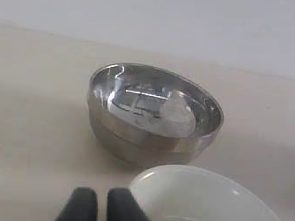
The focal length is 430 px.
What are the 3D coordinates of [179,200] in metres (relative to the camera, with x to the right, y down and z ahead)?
(0.027, 0.079, 0.382)

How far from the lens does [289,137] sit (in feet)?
1.870

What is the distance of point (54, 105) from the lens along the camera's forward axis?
0.492 m

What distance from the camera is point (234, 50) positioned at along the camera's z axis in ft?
2.429

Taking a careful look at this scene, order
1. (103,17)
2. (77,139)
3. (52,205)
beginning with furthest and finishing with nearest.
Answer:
(103,17)
(77,139)
(52,205)

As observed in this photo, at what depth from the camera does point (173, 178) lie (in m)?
0.368

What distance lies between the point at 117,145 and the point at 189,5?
359 millimetres

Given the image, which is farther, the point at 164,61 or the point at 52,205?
the point at 164,61

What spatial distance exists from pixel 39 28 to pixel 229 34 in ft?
0.998

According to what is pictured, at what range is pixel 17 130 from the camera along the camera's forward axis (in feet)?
1.426

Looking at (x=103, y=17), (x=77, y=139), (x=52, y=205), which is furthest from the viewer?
(x=103, y=17)

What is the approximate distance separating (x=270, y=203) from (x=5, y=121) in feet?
0.920

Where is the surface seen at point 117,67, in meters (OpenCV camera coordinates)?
(-0.032, -0.046, 0.462)

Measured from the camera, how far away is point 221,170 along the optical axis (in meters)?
0.468

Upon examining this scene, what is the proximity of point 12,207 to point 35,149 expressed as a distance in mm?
82

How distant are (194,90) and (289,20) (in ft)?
1.078

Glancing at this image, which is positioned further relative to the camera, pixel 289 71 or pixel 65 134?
pixel 289 71

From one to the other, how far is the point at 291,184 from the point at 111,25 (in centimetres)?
36.5

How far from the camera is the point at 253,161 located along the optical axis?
1.642 ft

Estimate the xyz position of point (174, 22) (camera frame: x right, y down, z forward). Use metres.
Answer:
(0.041, -0.140, 0.697)

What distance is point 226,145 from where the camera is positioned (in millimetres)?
514

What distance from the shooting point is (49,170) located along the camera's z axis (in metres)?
0.396

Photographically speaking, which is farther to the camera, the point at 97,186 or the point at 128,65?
the point at 128,65
